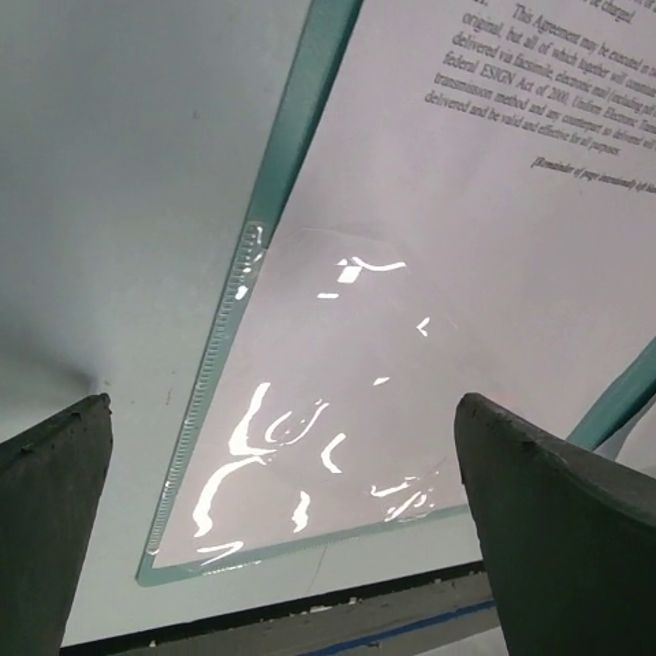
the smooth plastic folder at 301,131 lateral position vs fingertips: Right 0.5cm
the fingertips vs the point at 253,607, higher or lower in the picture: Higher
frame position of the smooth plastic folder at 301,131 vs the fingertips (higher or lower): Higher
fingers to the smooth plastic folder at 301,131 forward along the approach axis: 3.4cm
